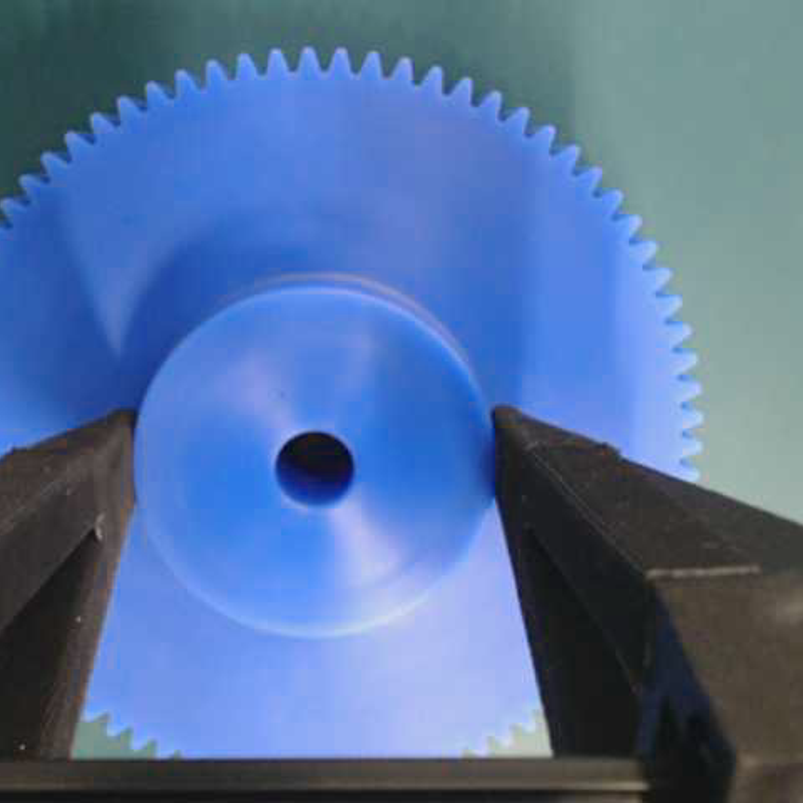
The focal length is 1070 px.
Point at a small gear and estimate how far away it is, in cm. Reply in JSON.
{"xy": [310, 404], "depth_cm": 16.1}
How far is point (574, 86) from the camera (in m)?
0.18
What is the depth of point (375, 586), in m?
0.17
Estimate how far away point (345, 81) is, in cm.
16.4
